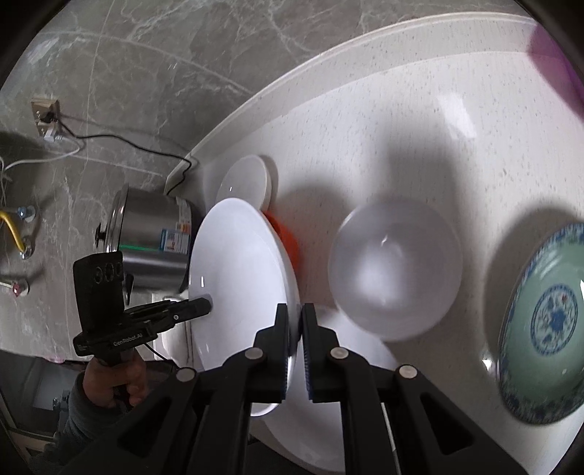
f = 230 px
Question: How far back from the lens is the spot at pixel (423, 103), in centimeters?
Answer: It's 17.1 centimeters away.

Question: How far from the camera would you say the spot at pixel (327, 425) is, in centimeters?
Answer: Depth: 21.1 centimeters.

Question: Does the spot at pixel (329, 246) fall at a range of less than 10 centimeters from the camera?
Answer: No.

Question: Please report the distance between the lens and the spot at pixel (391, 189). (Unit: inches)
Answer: 7.9 inches or so.

